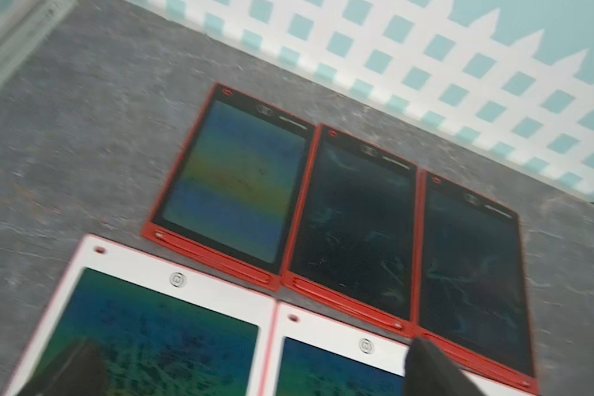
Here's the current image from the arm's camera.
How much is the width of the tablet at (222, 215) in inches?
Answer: ~6.1 inches.
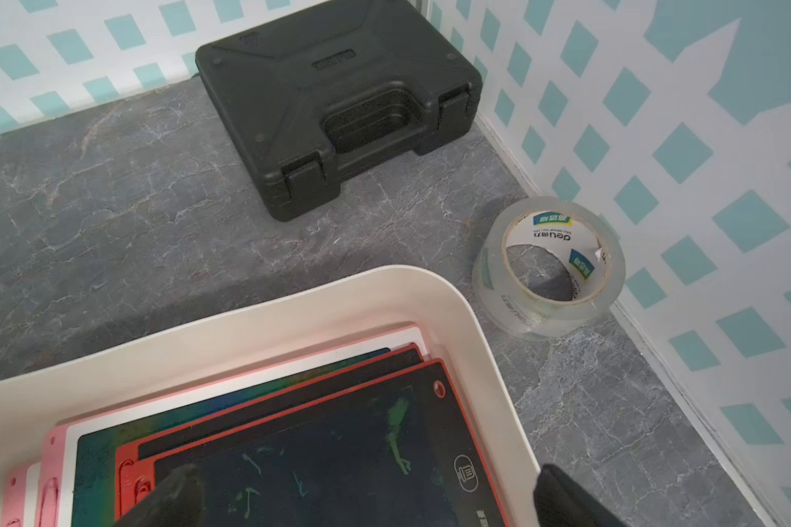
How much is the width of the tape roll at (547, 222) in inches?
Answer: ~4.6 inches.
